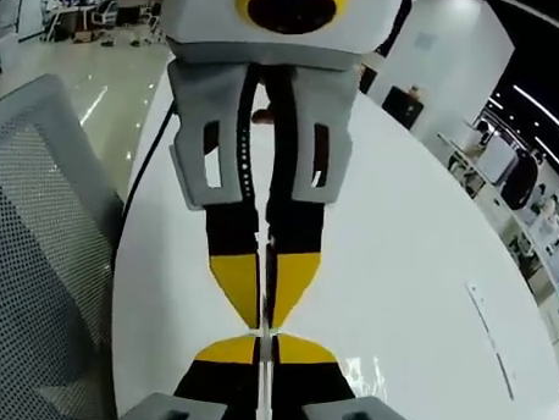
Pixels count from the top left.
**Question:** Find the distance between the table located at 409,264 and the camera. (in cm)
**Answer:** About 39cm from the camera.

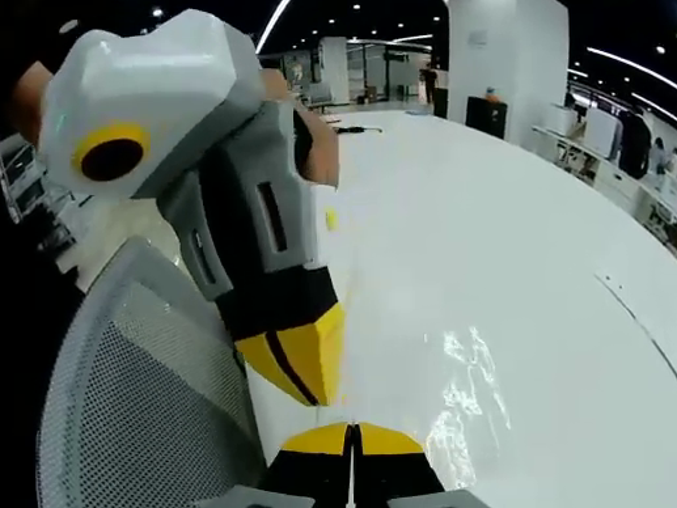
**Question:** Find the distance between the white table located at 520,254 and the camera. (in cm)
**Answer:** About 40cm from the camera.

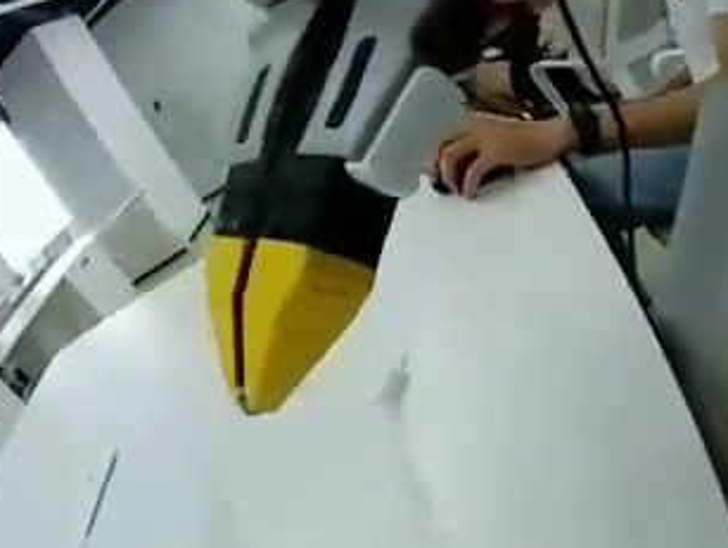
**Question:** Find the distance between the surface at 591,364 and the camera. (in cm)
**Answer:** About 30cm from the camera.

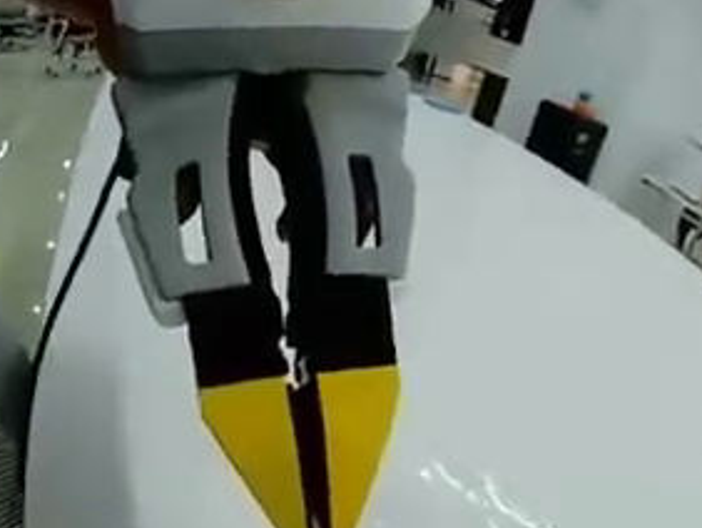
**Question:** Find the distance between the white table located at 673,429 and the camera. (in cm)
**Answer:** About 42cm from the camera.

